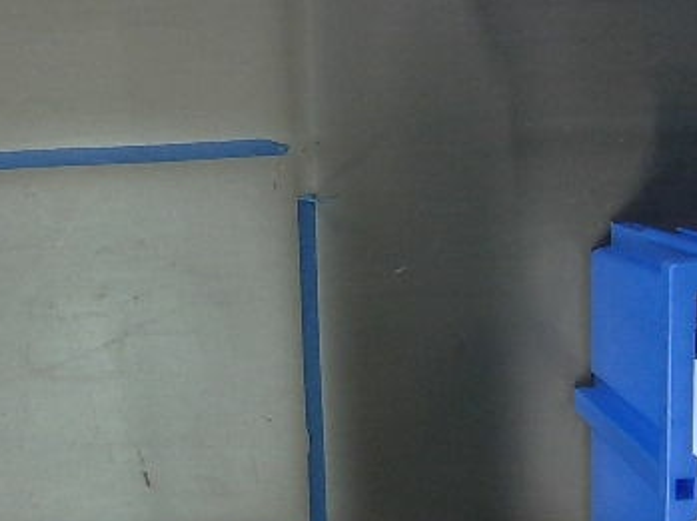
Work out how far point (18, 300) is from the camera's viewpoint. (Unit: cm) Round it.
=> about 52 centimeters
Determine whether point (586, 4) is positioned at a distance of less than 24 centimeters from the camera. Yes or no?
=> no
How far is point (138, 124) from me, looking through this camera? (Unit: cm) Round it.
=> about 51 centimeters
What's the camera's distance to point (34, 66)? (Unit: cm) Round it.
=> about 50 centimeters
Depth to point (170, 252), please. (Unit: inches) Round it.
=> about 21 inches
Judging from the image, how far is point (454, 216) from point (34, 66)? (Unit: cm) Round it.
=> about 25 centimeters
